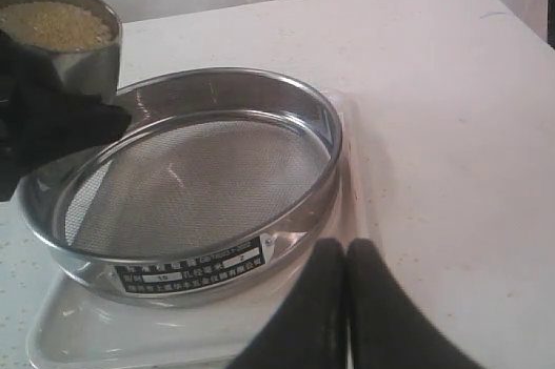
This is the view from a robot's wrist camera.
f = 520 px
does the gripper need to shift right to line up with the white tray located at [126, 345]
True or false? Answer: false
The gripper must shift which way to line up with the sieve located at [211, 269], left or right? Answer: left
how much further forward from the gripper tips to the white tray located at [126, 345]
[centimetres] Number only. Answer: 13.6
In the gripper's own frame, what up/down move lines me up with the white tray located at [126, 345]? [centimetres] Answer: 13.5 down
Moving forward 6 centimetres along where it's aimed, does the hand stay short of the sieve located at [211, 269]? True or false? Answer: true
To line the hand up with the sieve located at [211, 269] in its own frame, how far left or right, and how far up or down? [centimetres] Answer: 6.9 left / 9.3 down
